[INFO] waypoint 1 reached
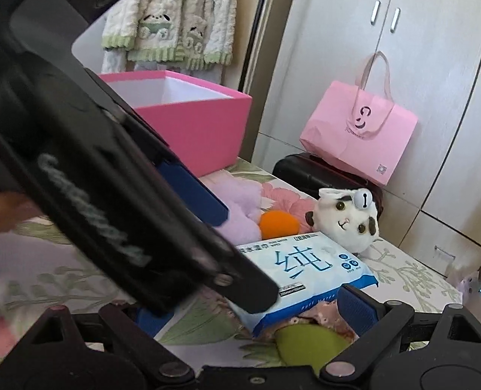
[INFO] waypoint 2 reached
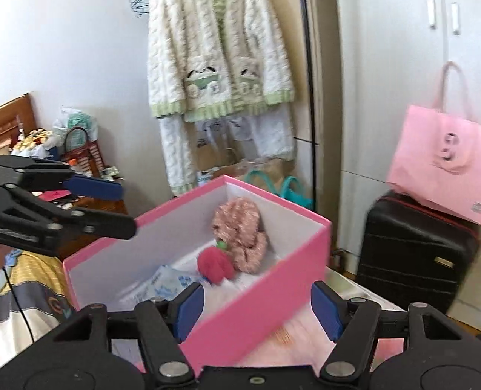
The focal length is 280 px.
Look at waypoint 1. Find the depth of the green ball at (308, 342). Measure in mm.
I'd say 156mm.

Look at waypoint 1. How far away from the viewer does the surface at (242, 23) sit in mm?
Around 1105mm.

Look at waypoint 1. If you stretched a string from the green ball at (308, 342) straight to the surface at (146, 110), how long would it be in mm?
Around 241mm.

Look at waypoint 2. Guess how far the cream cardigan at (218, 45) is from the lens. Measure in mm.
Roughly 891mm from the viewpoint.

